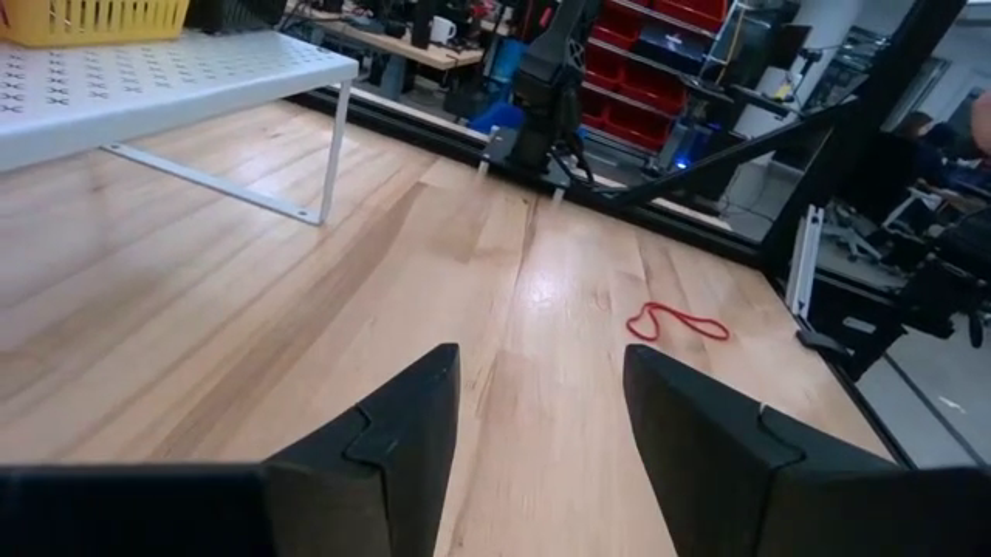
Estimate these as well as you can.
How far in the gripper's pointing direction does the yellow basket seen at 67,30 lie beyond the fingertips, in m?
About 0.135 metres, forward only.
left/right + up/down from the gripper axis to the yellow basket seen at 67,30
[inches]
You'd move 7.6 inches left and 3.3 inches up.
